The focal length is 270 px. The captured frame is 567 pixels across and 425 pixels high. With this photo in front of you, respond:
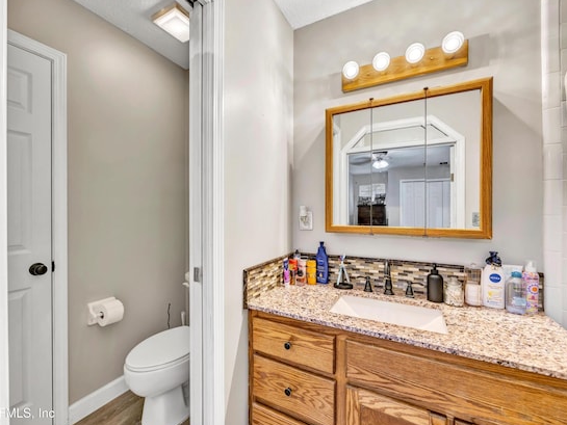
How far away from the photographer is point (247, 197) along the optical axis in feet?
4.41

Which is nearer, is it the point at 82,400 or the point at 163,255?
the point at 82,400

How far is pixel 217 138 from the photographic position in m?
1.16

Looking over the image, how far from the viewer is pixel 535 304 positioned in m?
1.21

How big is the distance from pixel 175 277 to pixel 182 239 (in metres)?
0.33

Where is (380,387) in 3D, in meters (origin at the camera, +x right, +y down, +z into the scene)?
(0.35, 0.65, 1.03)

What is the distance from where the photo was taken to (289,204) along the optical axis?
1.77 meters

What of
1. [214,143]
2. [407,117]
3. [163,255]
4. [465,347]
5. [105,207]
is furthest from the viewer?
[163,255]

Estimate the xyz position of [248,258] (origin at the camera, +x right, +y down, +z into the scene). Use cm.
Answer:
(-18, 23, 135)

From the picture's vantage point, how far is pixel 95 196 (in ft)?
5.49

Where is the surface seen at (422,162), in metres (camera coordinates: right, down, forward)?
(0.72, -0.26, 1.44)

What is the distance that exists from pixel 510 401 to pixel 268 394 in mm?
892

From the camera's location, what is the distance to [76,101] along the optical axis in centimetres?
157

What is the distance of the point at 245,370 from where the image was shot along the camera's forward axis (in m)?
1.34

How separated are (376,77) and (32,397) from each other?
2.51m

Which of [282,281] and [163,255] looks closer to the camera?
[282,281]

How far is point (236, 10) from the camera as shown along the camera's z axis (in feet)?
4.14

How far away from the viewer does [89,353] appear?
64.8 inches

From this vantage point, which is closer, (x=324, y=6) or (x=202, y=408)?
(x=202, y=408)

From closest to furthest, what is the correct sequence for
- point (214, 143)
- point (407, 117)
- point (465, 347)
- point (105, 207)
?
1. point (465, 347)
2. point (214, 143)
3. point (407, 117)
4. point (105, 207)

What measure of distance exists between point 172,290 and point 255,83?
174cm

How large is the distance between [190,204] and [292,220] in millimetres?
765

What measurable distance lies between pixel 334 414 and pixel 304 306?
422 millimetres
